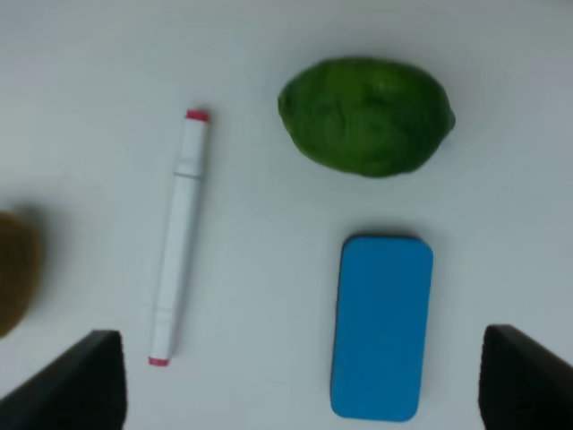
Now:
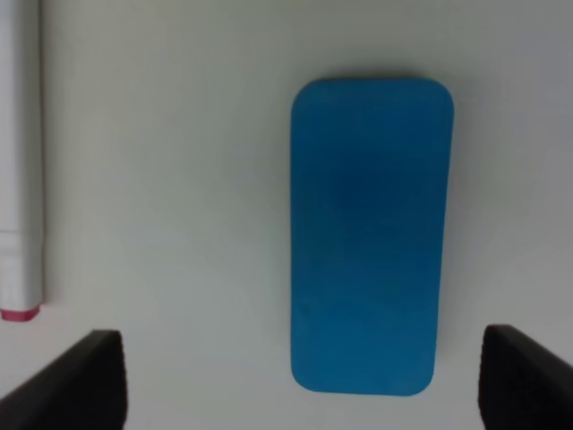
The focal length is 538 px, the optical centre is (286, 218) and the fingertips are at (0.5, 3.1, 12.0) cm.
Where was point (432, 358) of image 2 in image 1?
[418, 396]
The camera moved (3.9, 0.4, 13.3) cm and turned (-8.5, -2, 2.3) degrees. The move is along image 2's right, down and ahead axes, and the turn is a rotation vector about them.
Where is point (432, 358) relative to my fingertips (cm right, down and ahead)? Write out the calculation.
In image 1: (418, 396)
Lens distortion: small
Corrected for the turn = (418, 396) rotated by (8.5, 2, -2.3) degrees = (438, 307)
Shift in y = 307 − 358 = -51 px
Pixels from centre = 307 − 218 = 89 px
Depth = (focal length × move down − pixels from centre × move ahead) / shift = (538 × 0.4 − 89 × 13.3) / (-51) = (215.2 − 1183.7) / (-51) = -968.5 / (-51) = 19.0 cm
Right of the camera = (x − centre x) × depth / focal length = (432 − 286) × 19.0 / 538 = 5.2 cm
Down from the camera = (y − centre y) × depth / focal length = (358 − 218) × 19.0 / 538 = 4.9 cm
Offset = (right, down, depth) − fingertips = (5.2, 4.9, 19.0) − (0.5, 3.1, 12.0) = (4.7, 1.8, 7.0) cm
Would closing now pinch that exact spot? no
